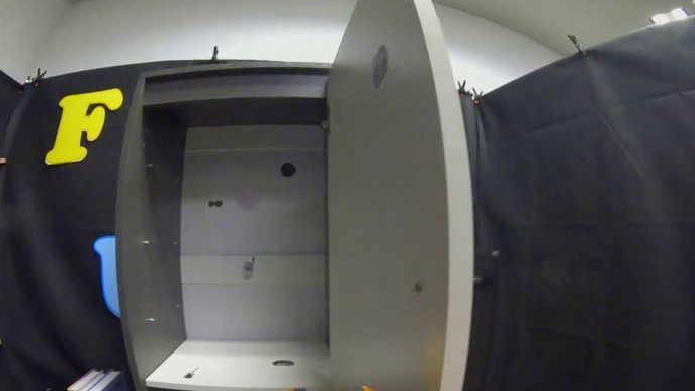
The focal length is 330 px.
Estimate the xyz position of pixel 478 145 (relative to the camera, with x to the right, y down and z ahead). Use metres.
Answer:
(0.492, -0.233, 1.189)

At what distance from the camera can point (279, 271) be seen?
2.408ft

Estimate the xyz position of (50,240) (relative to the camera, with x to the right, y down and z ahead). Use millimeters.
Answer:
(-915, 104, 710)

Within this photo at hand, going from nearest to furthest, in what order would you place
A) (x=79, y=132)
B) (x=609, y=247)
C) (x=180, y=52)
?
(x=609, y=247) < (x=79, y=132) < (x=180, y=52)

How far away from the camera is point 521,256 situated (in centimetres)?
94.7

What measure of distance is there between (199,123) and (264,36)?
0.611 m

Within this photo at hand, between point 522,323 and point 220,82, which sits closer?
point 220,82

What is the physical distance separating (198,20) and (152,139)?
2.834ft

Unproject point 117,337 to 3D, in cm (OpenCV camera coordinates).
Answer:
(-67.4, 44.3, 71.0)

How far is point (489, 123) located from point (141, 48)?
134.6 centimetres

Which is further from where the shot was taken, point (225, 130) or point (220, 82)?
point (225, 130)

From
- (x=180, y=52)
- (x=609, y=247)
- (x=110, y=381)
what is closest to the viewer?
(x=110, y=381)

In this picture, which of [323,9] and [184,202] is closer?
[184,202]

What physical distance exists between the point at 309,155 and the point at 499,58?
118.8 cm

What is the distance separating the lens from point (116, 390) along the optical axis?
46.5cm

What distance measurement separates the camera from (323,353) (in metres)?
0.591

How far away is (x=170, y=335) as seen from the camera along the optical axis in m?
0.550

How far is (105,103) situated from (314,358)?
1081mm

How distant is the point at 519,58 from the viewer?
1.400 meters

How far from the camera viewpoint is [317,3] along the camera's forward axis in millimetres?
1189

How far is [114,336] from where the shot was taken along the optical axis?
27.83 inches

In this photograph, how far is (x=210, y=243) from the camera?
0.719 m

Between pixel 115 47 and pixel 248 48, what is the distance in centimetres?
54.7
